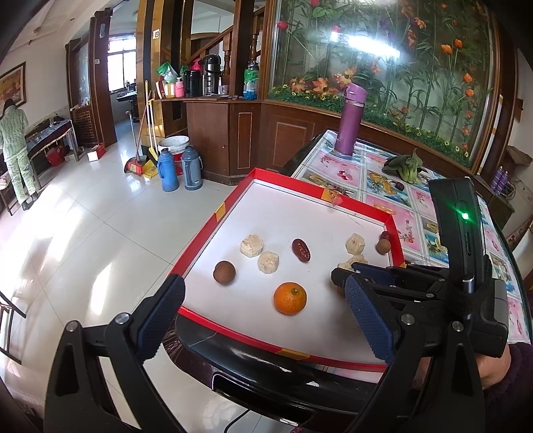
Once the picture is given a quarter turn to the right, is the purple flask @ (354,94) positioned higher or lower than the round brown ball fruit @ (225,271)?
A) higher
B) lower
B)
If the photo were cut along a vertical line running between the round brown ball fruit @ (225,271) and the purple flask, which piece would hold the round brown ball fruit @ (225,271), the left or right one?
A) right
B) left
B)
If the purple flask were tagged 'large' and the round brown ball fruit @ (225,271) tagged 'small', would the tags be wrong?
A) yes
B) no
B)
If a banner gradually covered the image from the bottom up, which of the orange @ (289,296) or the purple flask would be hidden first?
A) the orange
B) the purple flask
A)
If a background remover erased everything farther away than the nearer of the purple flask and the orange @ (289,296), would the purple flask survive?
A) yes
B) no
B)
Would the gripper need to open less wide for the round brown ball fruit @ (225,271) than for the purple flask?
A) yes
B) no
A)
